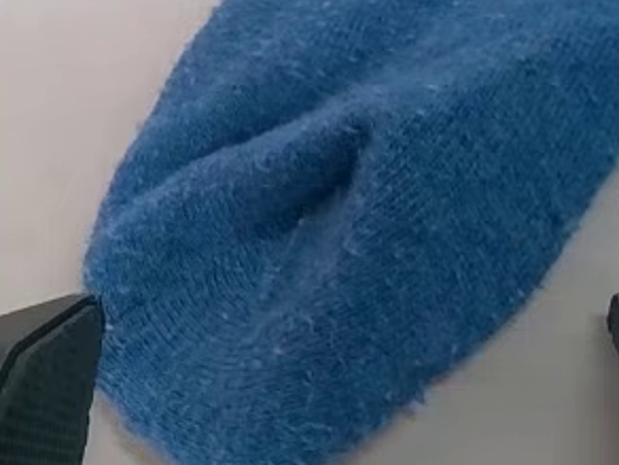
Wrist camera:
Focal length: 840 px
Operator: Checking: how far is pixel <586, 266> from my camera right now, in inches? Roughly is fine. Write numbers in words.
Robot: four inches
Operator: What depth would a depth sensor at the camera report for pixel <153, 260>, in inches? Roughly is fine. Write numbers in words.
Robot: four inches
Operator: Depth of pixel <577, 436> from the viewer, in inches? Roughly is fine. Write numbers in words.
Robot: four inches
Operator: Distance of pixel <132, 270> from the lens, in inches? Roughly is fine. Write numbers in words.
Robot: four inches
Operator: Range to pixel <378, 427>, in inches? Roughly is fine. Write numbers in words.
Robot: four inches
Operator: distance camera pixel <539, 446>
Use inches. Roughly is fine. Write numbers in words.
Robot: four inches
